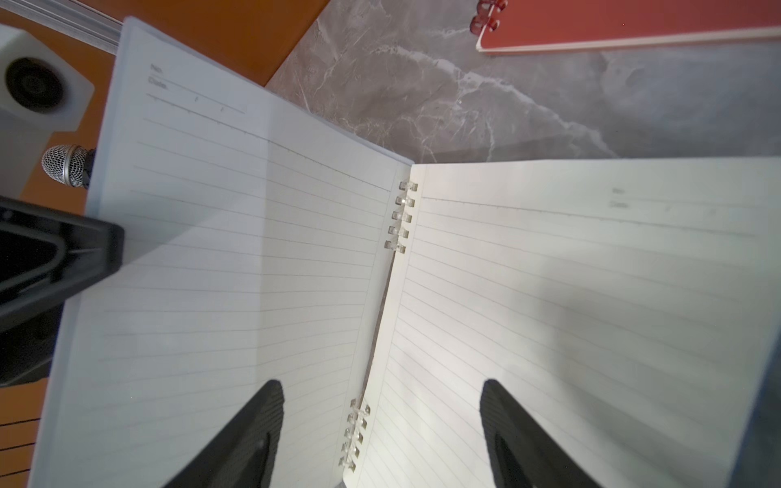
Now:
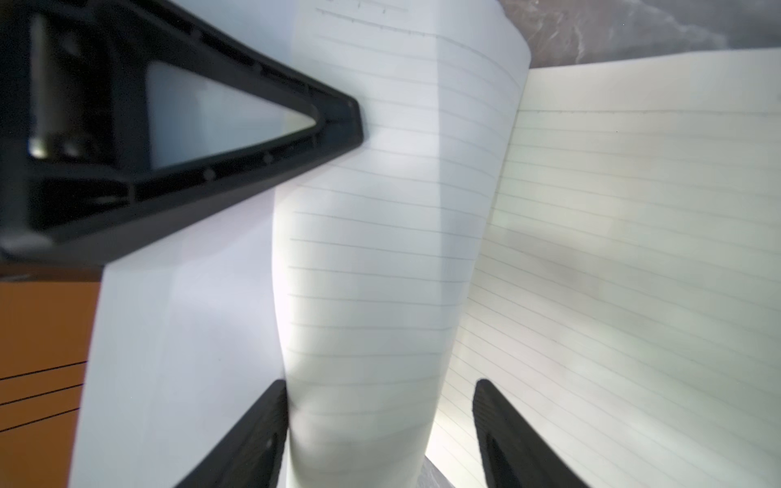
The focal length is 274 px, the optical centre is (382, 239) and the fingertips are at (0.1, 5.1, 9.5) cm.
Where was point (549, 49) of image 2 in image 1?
[470, 141]
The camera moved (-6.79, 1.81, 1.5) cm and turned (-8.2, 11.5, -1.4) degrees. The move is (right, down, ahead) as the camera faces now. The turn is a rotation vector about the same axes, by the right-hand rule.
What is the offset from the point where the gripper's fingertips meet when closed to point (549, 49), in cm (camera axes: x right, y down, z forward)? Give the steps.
In image 1: (470, 141)
Lens distortion: small
Corrected for the turn = (470, 141) rotated by (8.2, -11.5, 1.4) degrees = (419, 101)
Shift in x = 419 − 549 = -130 px
Pixels from centre = 419 − 382 = 37 px
Depth = (focal length × move right − pixels from centre × move ahead) ÷ shift = (274 × (-6.79) − 37 × 1.5) ÷ (-130) = (-1860.46 − 55.5) ÷ (-130) = -1915.96 ÷ (-130) = 14.7 cm
Right of the camera ≈ 8.9 cm
Down from the camera ≈ -9.5 cm
Offset = (right, down, depth) − fingertips = (8.9, -9.5, 14.7) − (0.1, 5.1, 9.5) = (8.8, -14.6, 5.2) cm
Between the fingers? no
